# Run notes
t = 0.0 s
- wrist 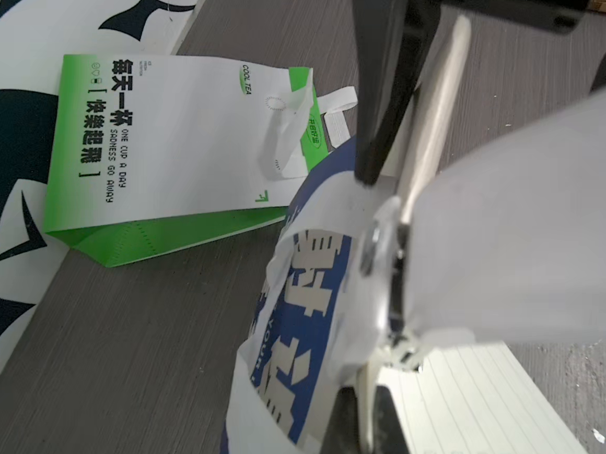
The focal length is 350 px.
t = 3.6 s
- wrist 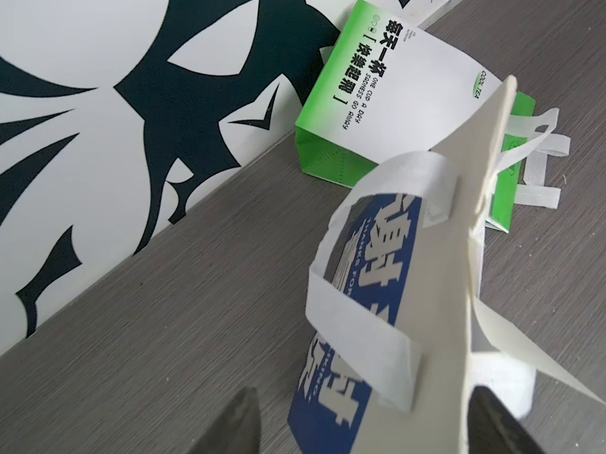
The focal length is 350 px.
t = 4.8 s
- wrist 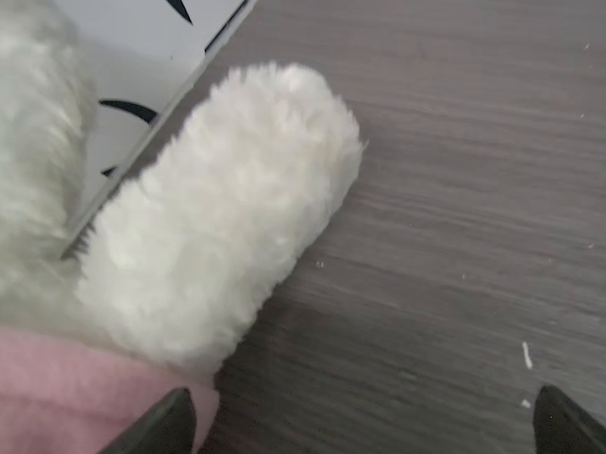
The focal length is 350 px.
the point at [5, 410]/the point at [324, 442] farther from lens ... the point at [324, 442]
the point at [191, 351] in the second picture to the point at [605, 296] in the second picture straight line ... 45.8 cm
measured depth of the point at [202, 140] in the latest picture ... 11.8 cm
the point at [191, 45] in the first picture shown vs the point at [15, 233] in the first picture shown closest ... the point at [15, 233] in the first picture shown
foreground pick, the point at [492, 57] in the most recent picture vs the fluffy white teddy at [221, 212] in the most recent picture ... the fluffy white teddy at [221, 212] in the most recent picture
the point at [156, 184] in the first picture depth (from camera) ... 36.7 cm
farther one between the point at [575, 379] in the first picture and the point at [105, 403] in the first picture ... the point at [105, 403] in the first picture
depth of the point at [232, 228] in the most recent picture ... 11.4 cm
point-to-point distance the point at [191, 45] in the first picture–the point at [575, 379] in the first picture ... 61.8 cm
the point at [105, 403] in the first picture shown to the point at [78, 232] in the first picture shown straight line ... 16.4 cm
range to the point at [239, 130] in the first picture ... 40.7 cm
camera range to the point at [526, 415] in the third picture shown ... 12.6 cm
